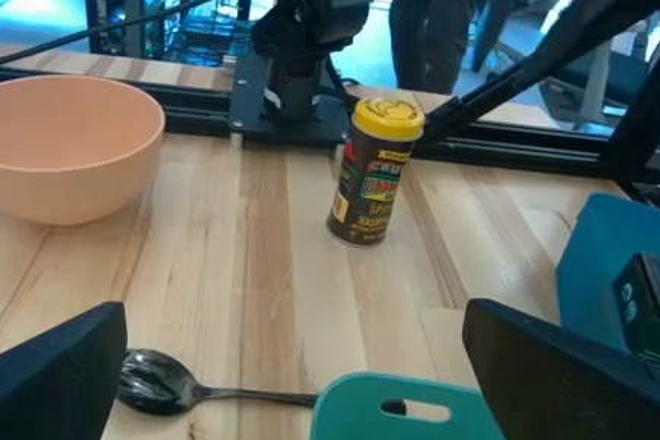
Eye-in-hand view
**Question:** How far should you strafe to line up with the spoon?
**Answer:** 2.5 inches to the left

**Question:** How far must you still advance to be level with the blue bin at (x=625, y=227)?
**Answer:** ~9.6 inches

**Question:** wrist view, how much up or down to line the jaws with the spoon?
**Answer:** 4.2 inches down

**Question:** how much further forward from the jaw tips to the spoon
**Answer:** ~4.7 inches

**Question:** left/right distance from the fingertips to the blue bin at (x=625, y=227)
**Answer:** 10.2 inches to the right

